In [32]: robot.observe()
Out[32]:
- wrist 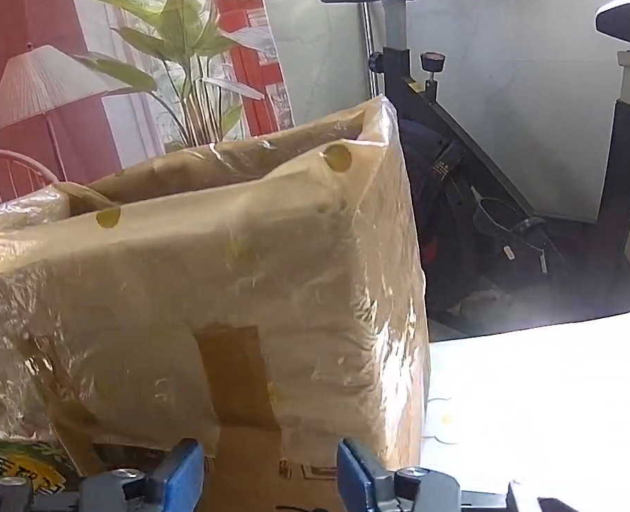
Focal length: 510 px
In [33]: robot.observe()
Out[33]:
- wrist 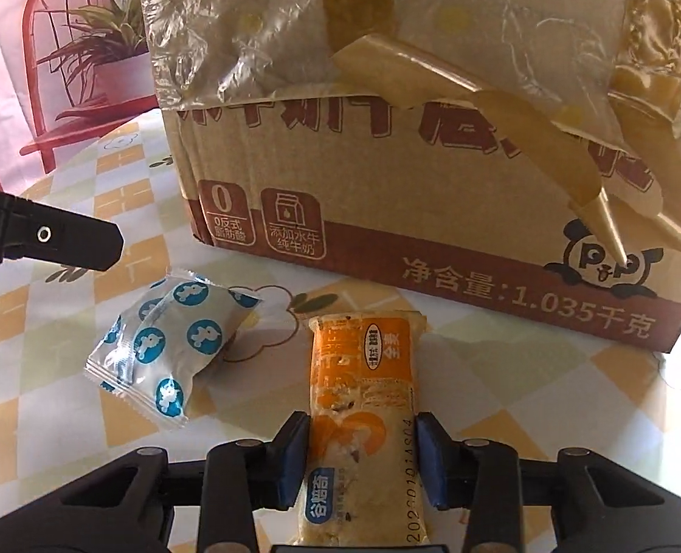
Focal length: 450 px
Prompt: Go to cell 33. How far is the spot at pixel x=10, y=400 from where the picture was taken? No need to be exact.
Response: about 197 mm

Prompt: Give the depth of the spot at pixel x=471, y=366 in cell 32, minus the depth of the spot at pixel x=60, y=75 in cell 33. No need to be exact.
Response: -209 mm

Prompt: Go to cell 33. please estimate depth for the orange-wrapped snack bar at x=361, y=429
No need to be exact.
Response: about 124 mm

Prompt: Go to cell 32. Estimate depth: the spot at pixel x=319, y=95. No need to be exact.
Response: about 1476 mm

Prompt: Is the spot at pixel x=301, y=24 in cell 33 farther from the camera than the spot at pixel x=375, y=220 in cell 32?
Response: no

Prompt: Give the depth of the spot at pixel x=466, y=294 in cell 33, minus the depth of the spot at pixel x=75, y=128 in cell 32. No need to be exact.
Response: -629 mm

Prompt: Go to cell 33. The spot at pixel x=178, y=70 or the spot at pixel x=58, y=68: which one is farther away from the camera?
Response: the spot at pixel x=58, y=68

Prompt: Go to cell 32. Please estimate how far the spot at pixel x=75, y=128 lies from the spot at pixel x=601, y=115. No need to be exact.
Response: about 1070 mm

